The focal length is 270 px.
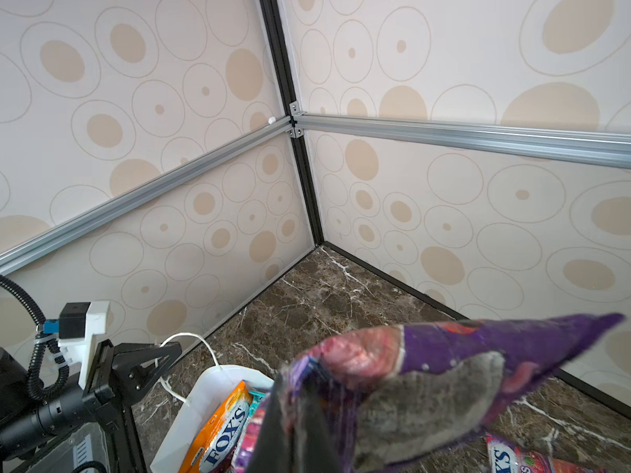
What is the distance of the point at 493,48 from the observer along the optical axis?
39.9 centimetres

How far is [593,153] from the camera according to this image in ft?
1.18

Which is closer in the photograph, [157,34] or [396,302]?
[157,34]

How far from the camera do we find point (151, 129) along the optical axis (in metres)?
0.54

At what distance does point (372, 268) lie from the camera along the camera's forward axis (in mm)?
857

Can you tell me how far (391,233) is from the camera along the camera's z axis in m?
0.75

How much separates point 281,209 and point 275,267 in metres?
0.20

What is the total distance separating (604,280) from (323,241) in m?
0.71

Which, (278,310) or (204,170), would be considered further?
(278,310)

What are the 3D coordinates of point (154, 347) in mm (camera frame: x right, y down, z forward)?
(-224, 144, 350)

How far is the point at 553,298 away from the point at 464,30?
18.39 inches

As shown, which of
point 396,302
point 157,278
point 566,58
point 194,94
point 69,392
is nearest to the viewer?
point 69,392

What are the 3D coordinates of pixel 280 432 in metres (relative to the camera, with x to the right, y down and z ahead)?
(-0.009, 0.046, 0.066)

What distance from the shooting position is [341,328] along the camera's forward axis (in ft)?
2.32

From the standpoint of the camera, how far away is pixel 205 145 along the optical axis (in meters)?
0.63

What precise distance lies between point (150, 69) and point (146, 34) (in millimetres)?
55

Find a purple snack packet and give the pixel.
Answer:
(448,369)

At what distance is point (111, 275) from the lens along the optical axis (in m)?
0.58
